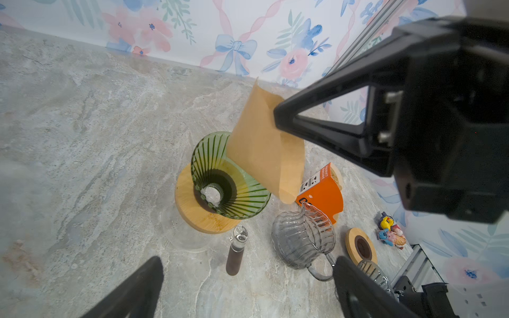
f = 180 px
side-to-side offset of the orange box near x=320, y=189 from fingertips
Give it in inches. 7 in to the right.
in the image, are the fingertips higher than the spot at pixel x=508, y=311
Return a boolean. True.
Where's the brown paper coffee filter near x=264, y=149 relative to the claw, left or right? Right.
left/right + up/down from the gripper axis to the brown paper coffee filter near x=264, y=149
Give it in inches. 1 in to the right, then 1 in up.
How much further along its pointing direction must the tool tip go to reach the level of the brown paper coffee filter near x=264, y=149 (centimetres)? 8 cm.
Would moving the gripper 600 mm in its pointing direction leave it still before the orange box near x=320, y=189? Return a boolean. False
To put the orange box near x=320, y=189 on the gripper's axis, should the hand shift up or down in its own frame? Down.
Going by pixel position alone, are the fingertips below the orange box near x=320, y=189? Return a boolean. True.
